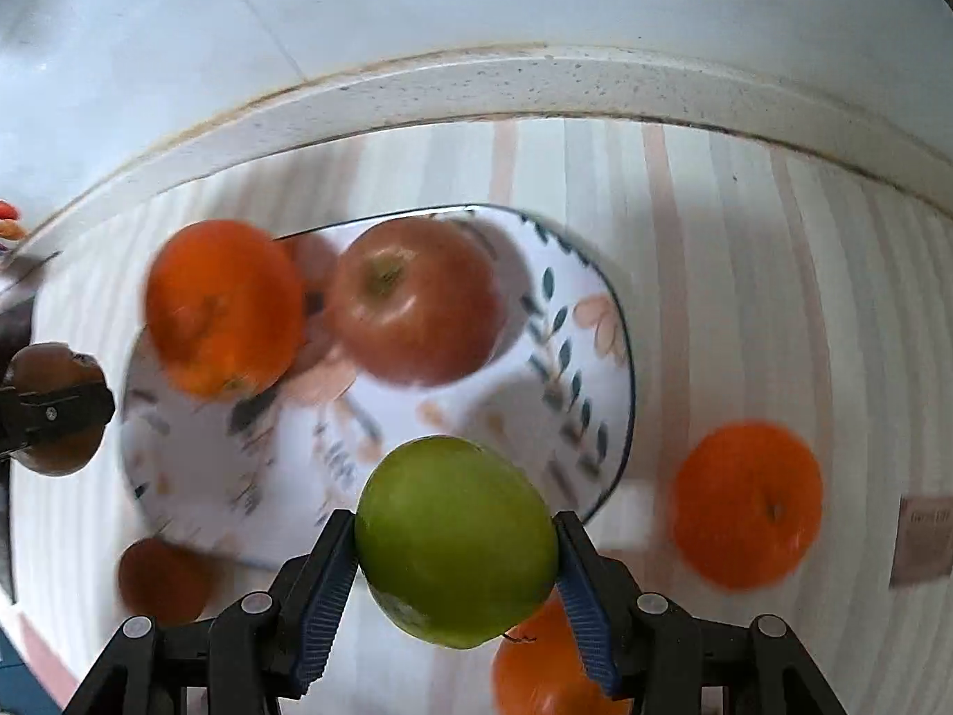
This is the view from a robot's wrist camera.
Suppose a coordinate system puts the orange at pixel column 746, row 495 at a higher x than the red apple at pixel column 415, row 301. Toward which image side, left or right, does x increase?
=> Right.
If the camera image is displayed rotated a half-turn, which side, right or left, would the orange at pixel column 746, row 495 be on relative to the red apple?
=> Left.
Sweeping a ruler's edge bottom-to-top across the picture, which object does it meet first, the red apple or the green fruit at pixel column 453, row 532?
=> The green fruit.
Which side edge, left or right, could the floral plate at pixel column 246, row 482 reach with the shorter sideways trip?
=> Left.
